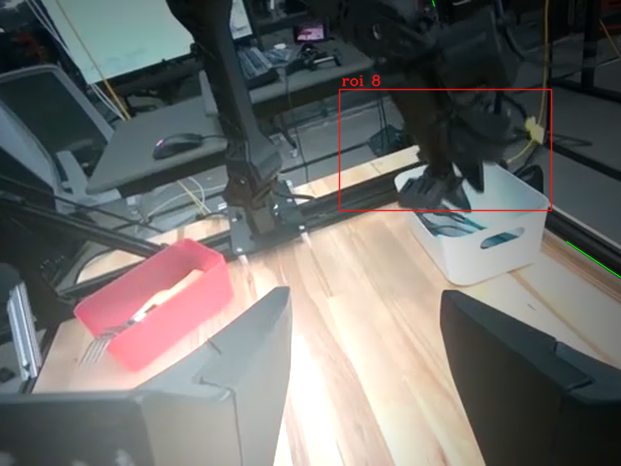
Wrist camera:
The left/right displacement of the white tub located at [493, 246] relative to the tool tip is 17.0 centimetres to the right.
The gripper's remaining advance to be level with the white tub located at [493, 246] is 35.3 centimetres.
